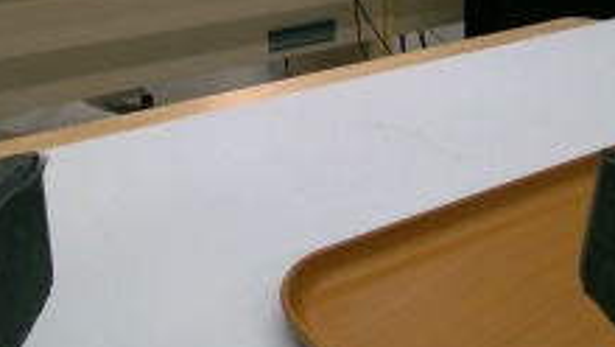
[request] Now find how far pixel (473, 309) is from pixel (96, 54). Answer in cm.
[reply] 131.1 cm
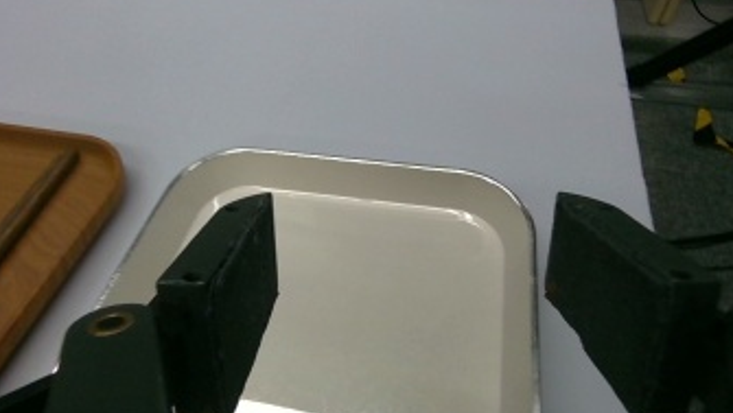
[request] Now find how far pixel (298, 77) is from pixel (163, 232). Answer in cm.
[reply] 12.3 cm
